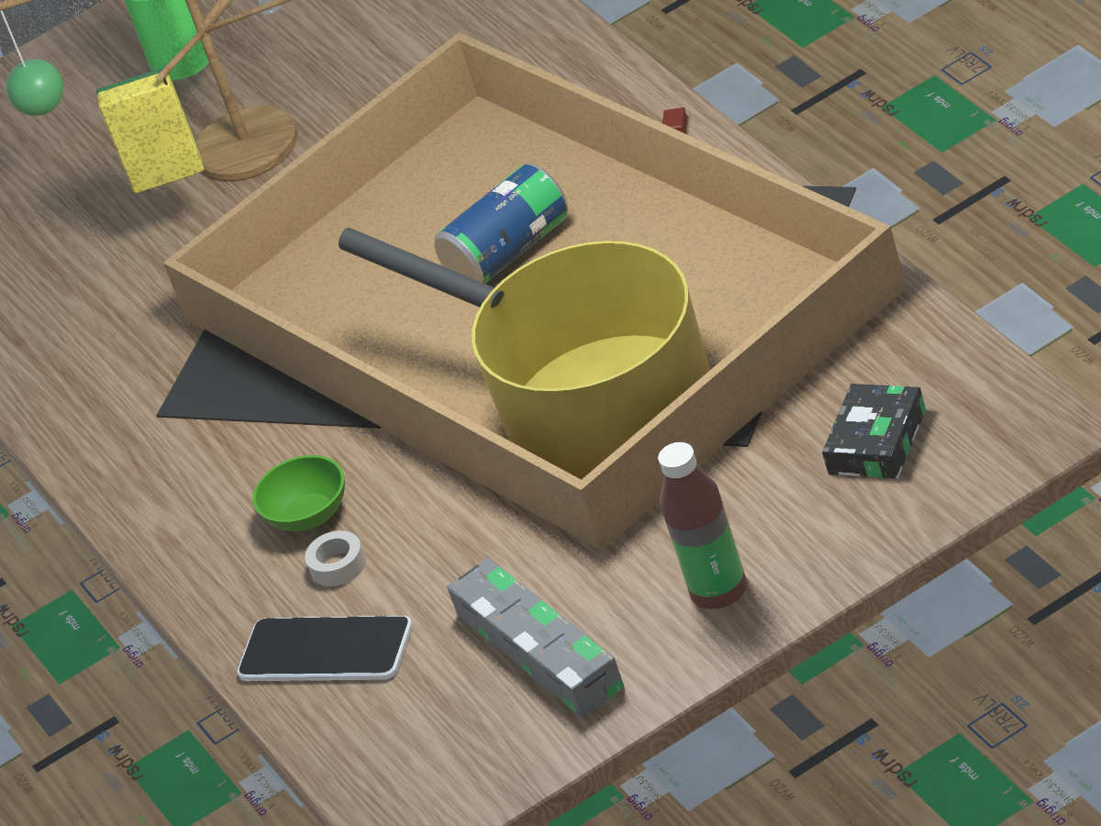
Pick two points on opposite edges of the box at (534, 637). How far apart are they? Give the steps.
Actual span ≈ 5.5 cm
Opposite edges: (515, 661), (556, 611)
Span in the image = √((556 − 515)² + (661 − 611)²) = 65 px
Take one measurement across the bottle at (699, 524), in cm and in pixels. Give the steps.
Actual span ≈ 5.0 cm
Opposite edges: (670, 534), (726, 516)
Span in the image = √((726 − 670)² + (534 − 516)²) = 59 px
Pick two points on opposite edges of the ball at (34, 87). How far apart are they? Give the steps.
Actual span ≈ 5.6 cm
Opposite edges: (34, 59), (34, 116)
Span in the image = 116 − 59 = 57 px
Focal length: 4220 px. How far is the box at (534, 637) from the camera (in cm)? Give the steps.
Depth = focal length × actual span / span in the image = 4220 × 5.5 / 65 = 357.1 cm
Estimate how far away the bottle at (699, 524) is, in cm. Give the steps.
Depth = focal length × actual span / span in the image = 4220 × 5.0 / 59 = 357.6 cm
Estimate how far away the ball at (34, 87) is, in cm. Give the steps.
Depth = focal length × actual span / span in the image = 4220 × 5.6 / 57 = 414.6 cm
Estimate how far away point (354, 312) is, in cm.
404.5
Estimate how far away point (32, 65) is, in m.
4.183
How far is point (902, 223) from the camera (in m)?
5.309
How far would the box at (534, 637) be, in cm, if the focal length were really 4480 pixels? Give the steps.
Depth = focal length × actual span / span in the image = 4480 × 5.5 / 65 = 379.1 cm
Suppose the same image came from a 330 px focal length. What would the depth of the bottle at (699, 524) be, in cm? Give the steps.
Depth = focal length × actual span / span in the image = 330 × 5.0 / 59 = 28.0 cm
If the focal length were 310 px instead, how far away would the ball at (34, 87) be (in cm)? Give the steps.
Depth = focal length × actual span / span in the image = 310 × 5.6 / 57 = 30.5 cm
